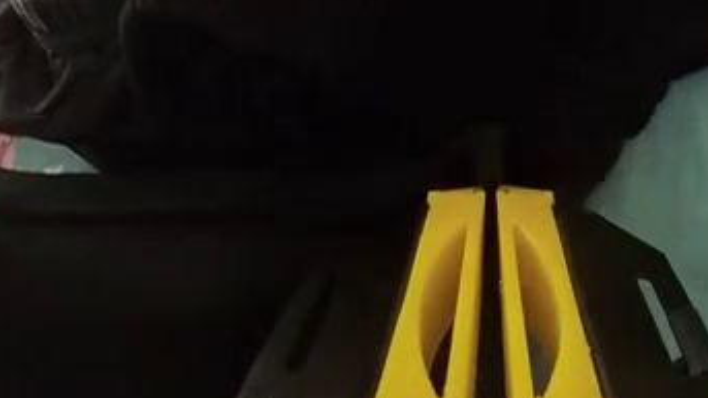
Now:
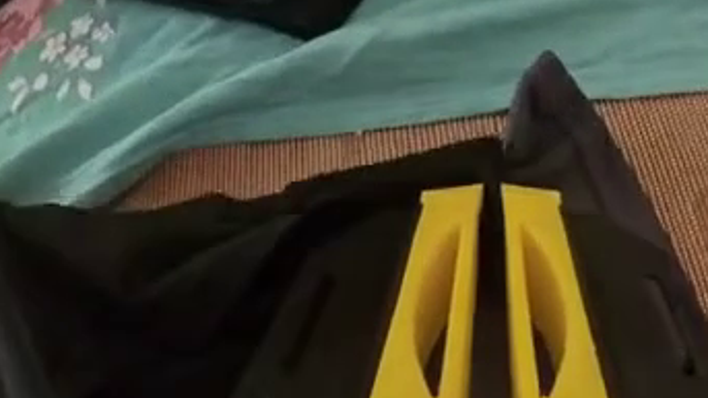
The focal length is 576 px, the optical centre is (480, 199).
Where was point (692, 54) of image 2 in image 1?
out of view
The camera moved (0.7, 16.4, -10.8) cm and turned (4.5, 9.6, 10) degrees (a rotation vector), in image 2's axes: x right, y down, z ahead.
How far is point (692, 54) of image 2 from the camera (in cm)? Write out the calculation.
In image 1: out of view, so can't triangulate
Depth by eye ≈ 26.5 cm
